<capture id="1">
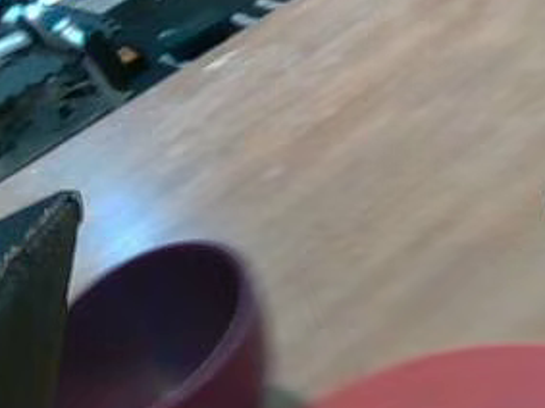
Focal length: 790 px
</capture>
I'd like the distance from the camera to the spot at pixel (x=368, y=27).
The spot at pixel (x=368, y=27) has a depth from the camera of 635mm.

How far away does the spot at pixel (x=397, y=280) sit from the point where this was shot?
Relative to the camera, the spot at pixel (x=397, y=280) sits at a depth of 360mm.

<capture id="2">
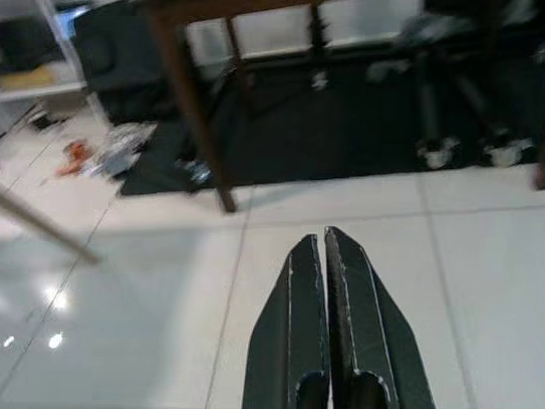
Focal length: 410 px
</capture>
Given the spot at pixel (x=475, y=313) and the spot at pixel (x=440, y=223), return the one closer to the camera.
Of the spot at pixel (x=475, y=313) and the spot at pixel (x=440, y=223), the one in front from the camera's view is the spot at pixel (x=475, y=313).

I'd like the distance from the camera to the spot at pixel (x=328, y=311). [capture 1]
The camera's distance to the spot at pixel (x=328, y=311) comes out to 360mm.

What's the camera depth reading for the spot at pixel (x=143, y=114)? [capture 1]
Seen from the camera, the spot at pixel (x=143, y=114) lies at a depth of 673mm.

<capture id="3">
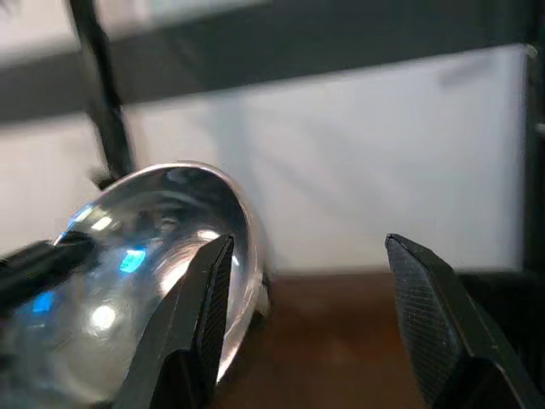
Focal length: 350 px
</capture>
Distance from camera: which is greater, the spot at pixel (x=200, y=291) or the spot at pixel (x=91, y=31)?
Of the spot at pixel (x=200, y=291) and the spot at pixel (x=91, y=31), the one with the larger depth is the spot at pixel (x=91, y=31).

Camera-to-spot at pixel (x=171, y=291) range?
The camera is separated from the spot at pixel (x=171, y=291) by 82mm.

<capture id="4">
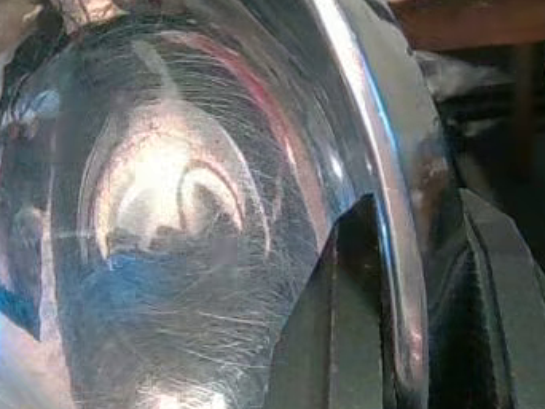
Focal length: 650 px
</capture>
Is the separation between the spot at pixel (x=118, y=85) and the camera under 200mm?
Yes

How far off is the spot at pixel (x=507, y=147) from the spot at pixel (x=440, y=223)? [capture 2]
As the crow flies, the spot at pixel (x=440, y=223) to the spot at pixel (x=507, y=147) is 292mm.

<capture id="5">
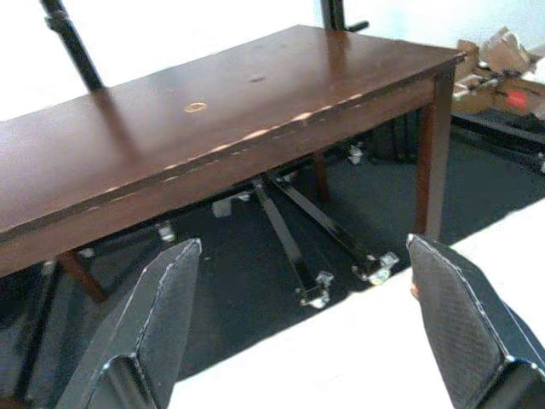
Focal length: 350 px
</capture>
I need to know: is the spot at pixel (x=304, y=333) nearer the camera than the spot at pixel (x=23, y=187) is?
No

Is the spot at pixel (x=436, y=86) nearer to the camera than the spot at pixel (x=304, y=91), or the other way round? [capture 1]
In the comparison between the spot at pixel (x=304, y=91) and the spot at pixel (x=436, y=86), the closer to the camera is the spot at pixel (x=436, y=86).

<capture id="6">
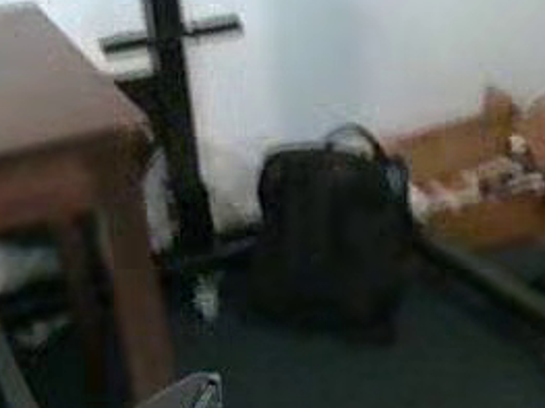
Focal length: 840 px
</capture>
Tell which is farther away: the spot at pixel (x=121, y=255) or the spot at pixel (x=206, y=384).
Of the spot at pixel (x=121, y=255) and the spot at pixel (x=206, y=384), the more remote from the camera is the spot at pixel (x=121, y=255).

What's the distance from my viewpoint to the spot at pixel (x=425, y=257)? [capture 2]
From the look of it, the spot at pixel (x=425, y=257) is 955mm from the camera.

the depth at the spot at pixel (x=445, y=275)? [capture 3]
The spot at pixel (x=445, y=275) sits 83mm from the camera.

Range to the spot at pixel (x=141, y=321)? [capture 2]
Seen from the camera, the spot at pixel (x=141, y=321) lies at a depth of 1002mm.

